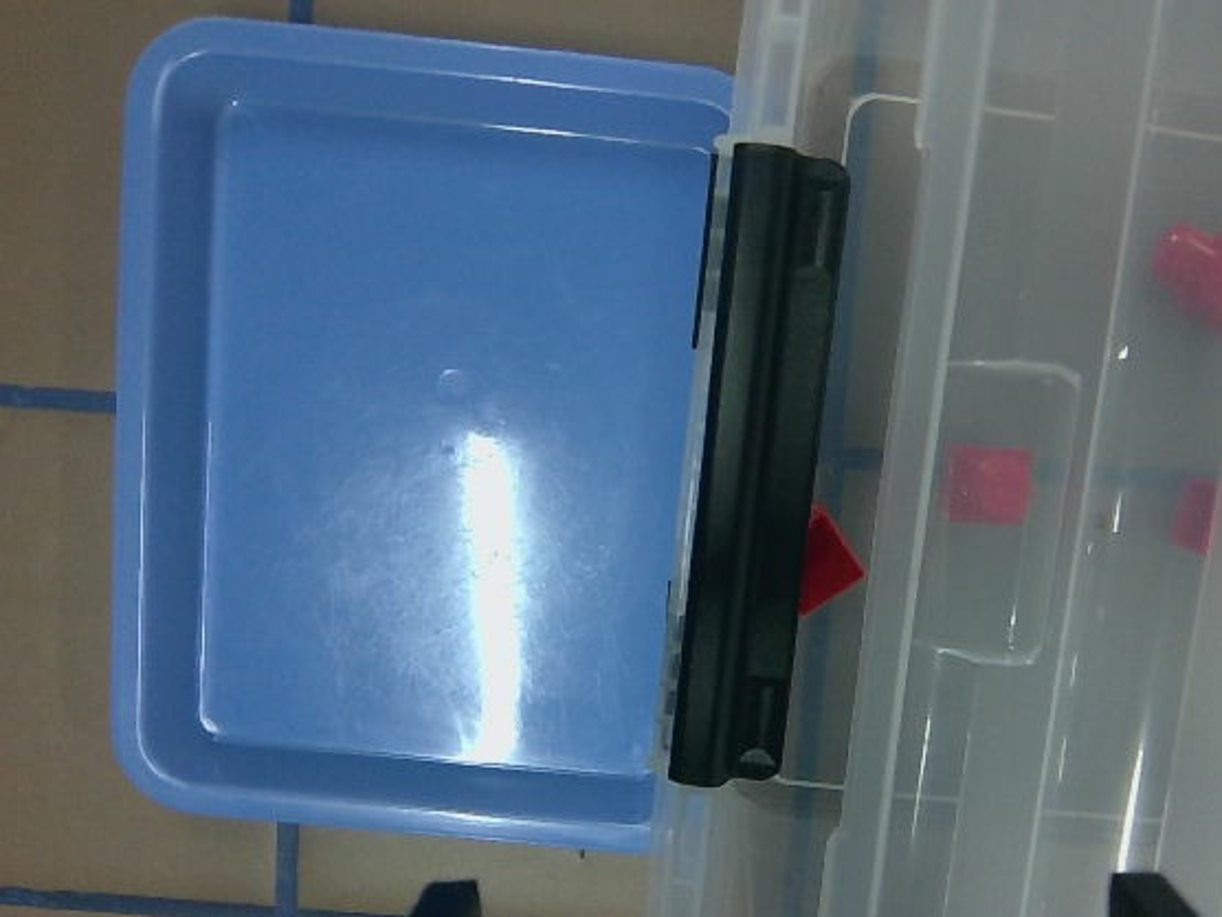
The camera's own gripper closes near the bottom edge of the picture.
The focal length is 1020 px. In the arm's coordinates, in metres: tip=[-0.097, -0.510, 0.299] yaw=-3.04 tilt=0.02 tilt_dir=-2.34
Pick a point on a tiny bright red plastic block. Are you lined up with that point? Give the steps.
Tiny bright red plastic block: pixel (1205, 273)
Spot straight below the gripper: (750, 691)
Error right in the image ≈ 0.204 m
Error up in the image ≈ 0.136 m
Image right, in the arm's axes = (cos(yaw), sin(yaw)) = (cos(-3.04), sin(-3.04)) = (-0.995, -0.101)
Image up, in the arm's axes = (-sin(yaw), cos(yaw)) = (0.101, -0.995)
Move = error right × image right + error up × image up = 0.204 × (-0.995, -0.101) + 0.136 × (0.101, -0.995) = (-0.189, -0.156) m
New position = tip + move = (-0.097, -0.510) + (-0.189, -0.156) = (-0.286, -0.666) m
Distance to move = √((-0.189)² + (-0.156)²) = 0.245 m
Lined up (within 0.02 m)? 0.245 ≥ 0.02, so no
